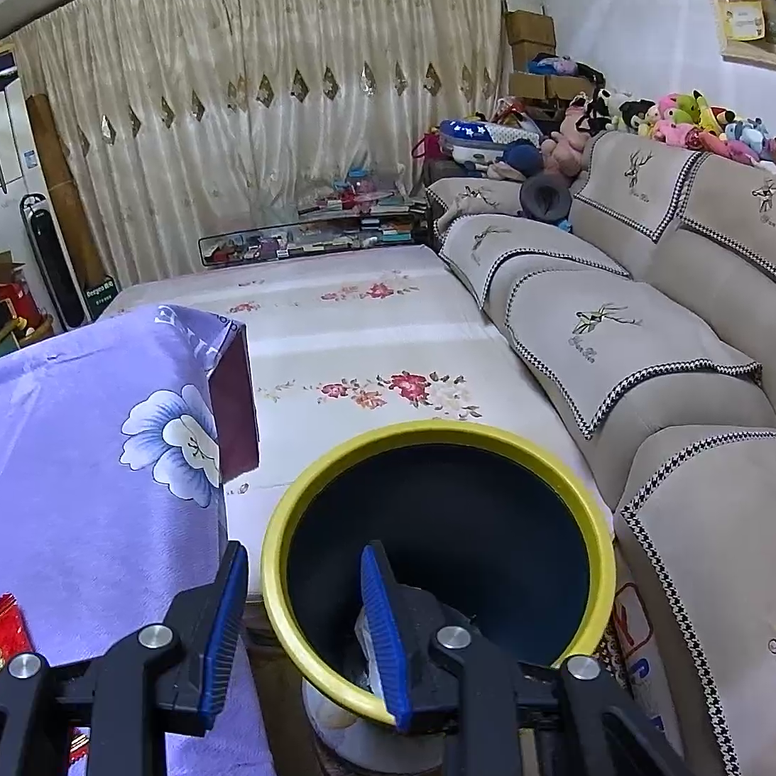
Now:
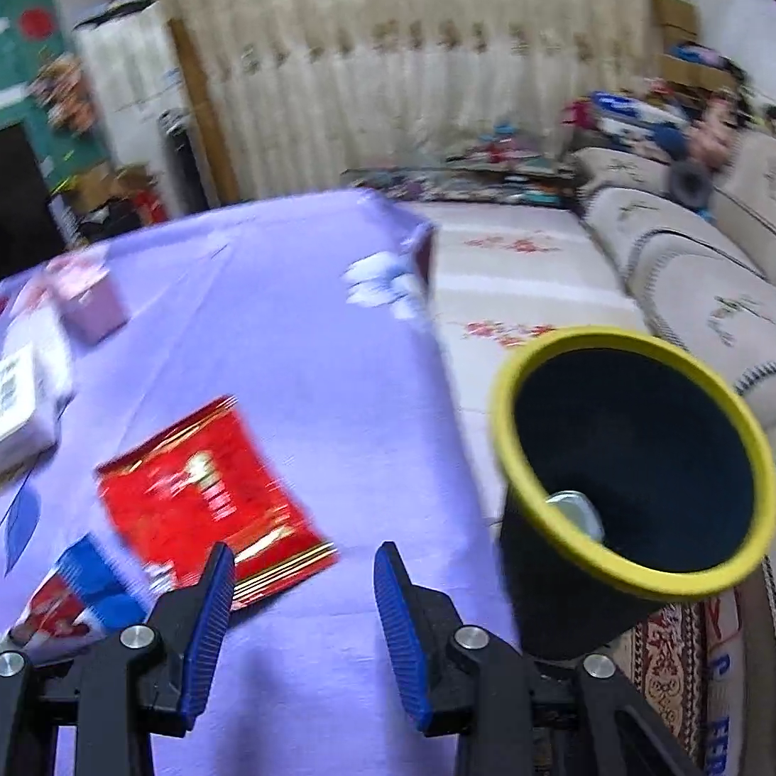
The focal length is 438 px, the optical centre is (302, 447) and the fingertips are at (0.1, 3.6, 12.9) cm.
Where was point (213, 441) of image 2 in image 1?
[2, 638]
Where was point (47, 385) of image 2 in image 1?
out of view
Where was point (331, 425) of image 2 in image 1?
[89, 618]
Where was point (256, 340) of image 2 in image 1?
[42, 512]
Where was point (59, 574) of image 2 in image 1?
out of view
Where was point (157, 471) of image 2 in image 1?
out of view
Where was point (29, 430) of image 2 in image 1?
out of view
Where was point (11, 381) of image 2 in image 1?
out of view
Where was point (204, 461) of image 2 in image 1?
out of view
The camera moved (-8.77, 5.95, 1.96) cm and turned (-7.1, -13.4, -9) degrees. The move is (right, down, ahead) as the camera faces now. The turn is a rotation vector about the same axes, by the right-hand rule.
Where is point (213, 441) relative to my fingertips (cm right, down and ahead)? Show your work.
Match in image 1: (2, 638)
Lens distortion: too large to triangulate
Estimated depth ≈ 20.3 cm
Right of the camera = (x - centre x) · depth / focal length = (213 - 302) · 20.3 / 438 = -4.1 cm
Down from the camera = (y - centre y) · depth / focal length = (441 - 447) · 20.3 / 438 = -0.3 cm
Offset = (right, down, depth) - fingertips = (-4.1, -0.3, 20.3) - (0.1, 3.6, 12.9) = (-4.2, -3.9, 7.4) cm
If I closed now, would that point be between the fingertips? no
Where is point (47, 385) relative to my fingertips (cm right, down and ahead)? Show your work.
Match in image 1: out of view, so can't triangulate
Estimated depth ≈ 26.3 cm
Right of the camera ≈ -17.6 cm
Down from the camera ≈ -4.2 cm
Offset = (right, down, depth) - fingertips = (-17.6, -4.2, 26.3) - (0.1, 3.6, 12.9) = (-17.7, -7.8, 13.4) cm
If I closed now, would that point be between the fingertips? no
